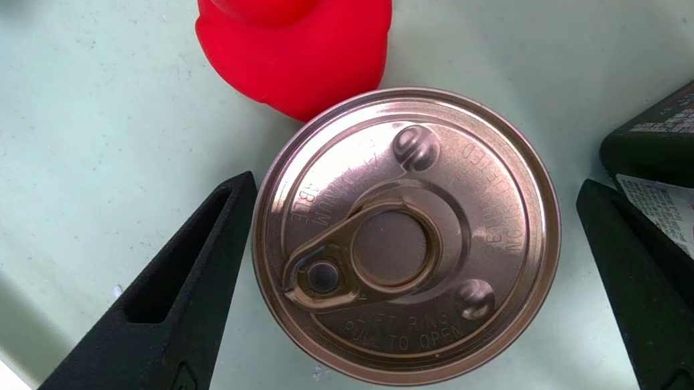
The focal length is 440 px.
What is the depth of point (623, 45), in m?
0.112
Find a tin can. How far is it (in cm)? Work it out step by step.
Position in the image: (406, 219)
Opposite edges: (406, 88), (406, 384)
Apparent size = 384 - 88 = 296 px
Actual size ≈ 6.4 cm
Depth = focal length * actual size / apparent size = 440 * 6.4 / 296 = 9.5 cm
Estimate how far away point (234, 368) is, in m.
0.129
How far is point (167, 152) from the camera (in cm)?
11.4
